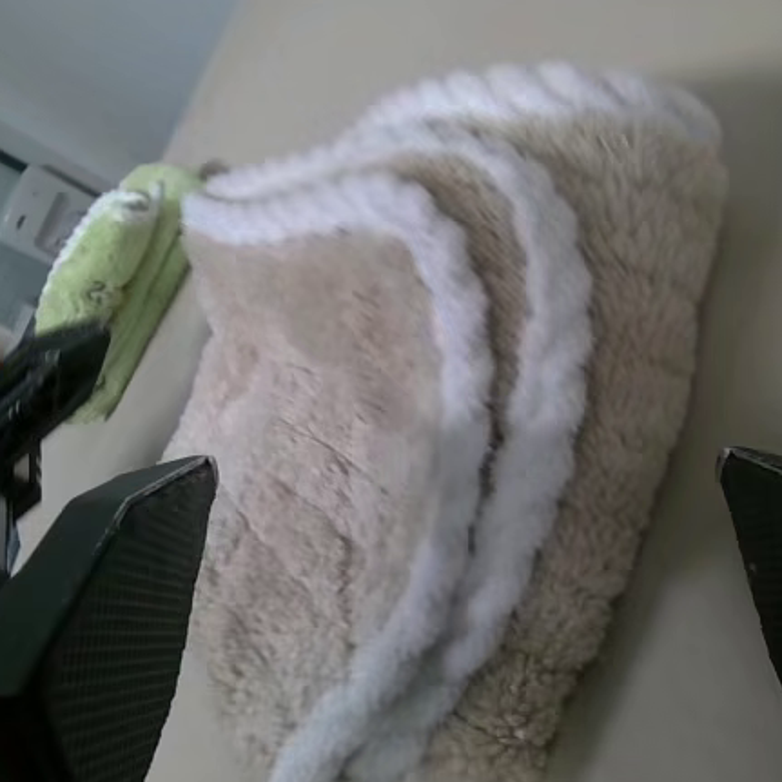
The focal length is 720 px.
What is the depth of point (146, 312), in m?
0.432
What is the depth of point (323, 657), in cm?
12.0
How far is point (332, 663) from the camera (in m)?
0.117
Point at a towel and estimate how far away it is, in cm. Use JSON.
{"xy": [449, 461], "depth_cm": 10.5}
